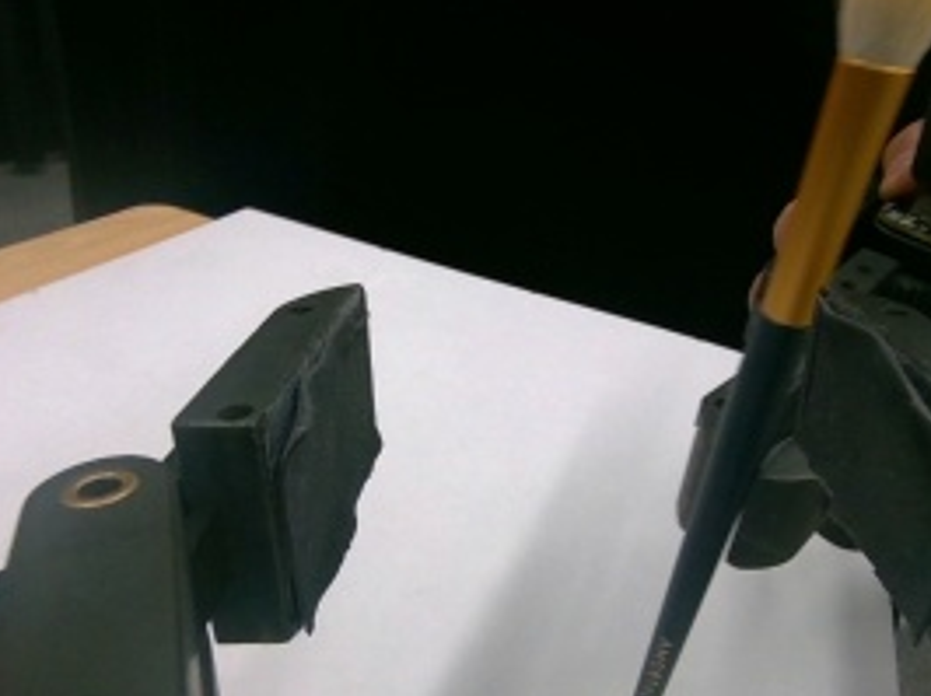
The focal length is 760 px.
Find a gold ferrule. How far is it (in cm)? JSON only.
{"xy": [866, 85], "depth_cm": 8.6}
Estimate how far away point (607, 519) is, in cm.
35.8
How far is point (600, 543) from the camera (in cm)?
34.4
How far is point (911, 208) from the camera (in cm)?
19.2
